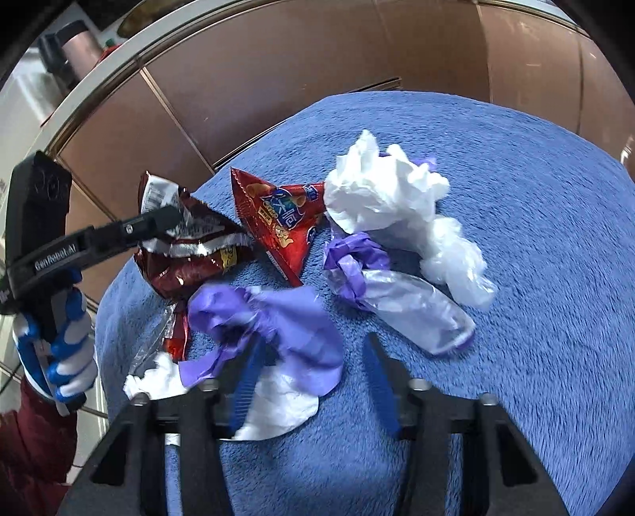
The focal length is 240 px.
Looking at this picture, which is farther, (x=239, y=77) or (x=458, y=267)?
(x=239, y=77)

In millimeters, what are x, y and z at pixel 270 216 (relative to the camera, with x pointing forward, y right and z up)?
(155, -28, 39)

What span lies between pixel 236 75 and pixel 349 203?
465 millimetres

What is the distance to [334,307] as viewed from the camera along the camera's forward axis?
5.67 inches

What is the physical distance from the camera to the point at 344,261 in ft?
0.387

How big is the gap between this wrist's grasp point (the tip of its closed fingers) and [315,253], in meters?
0.068

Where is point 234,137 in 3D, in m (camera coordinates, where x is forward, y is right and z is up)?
(0.450, -0.172, 0.300)

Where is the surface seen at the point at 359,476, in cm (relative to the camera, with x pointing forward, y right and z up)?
(8.7, 2.2, -9.7)

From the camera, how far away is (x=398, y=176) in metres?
0.098

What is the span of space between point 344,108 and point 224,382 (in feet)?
1.294

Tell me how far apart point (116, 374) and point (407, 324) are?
0.278 meters

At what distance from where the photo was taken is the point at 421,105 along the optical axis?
25.3cm

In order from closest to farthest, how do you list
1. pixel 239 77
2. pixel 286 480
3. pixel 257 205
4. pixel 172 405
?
pixel 172 405 < pixel 286 480 < pixel 257 205 < pixel 239 77

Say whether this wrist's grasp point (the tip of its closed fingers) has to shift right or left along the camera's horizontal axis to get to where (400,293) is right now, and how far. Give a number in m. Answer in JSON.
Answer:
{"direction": "right", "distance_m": 0.040}

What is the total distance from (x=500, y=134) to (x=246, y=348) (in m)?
0.312

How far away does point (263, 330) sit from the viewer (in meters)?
0.118

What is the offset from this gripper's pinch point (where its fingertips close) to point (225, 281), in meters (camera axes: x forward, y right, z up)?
(0.063, -0.074, 0.032)

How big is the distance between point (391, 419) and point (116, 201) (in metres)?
0.609

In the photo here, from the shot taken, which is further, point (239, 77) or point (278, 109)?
point (278, 109)

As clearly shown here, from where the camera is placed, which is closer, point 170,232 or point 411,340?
point 411,340

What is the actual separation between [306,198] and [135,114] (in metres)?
0.456

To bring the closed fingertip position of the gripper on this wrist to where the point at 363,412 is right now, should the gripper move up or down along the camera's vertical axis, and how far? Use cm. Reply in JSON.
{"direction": "down", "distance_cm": 3.1}

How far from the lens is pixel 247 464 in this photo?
10.6 centimetres

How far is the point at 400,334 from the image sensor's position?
0.121 metres

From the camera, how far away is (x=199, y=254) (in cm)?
17.2

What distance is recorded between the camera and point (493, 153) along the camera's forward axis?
0.166 metres

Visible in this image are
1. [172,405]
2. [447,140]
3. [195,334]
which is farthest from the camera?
[447,140]
